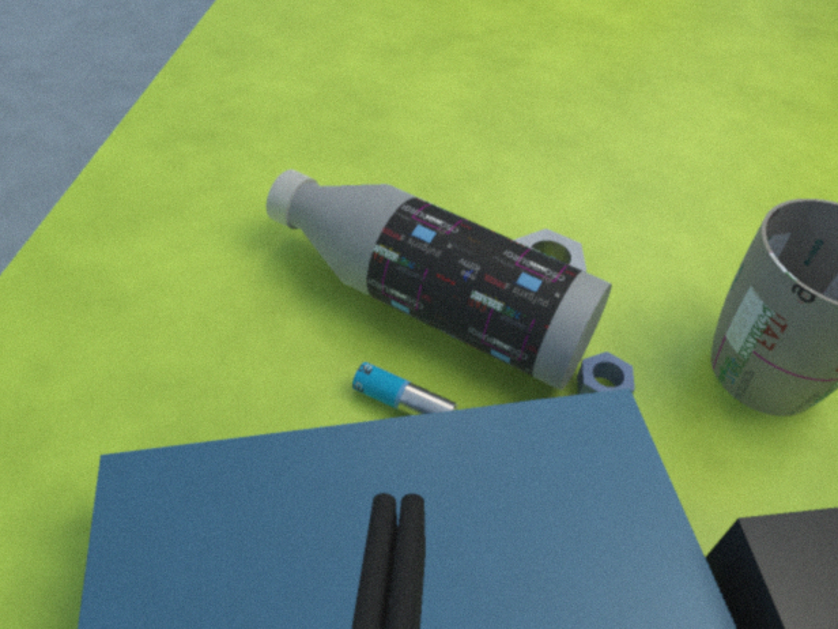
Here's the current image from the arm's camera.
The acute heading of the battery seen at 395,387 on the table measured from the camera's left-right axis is 27°.
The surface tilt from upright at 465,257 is 67°.
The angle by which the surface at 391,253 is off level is 50°.
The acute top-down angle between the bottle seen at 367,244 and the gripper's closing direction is 28°.
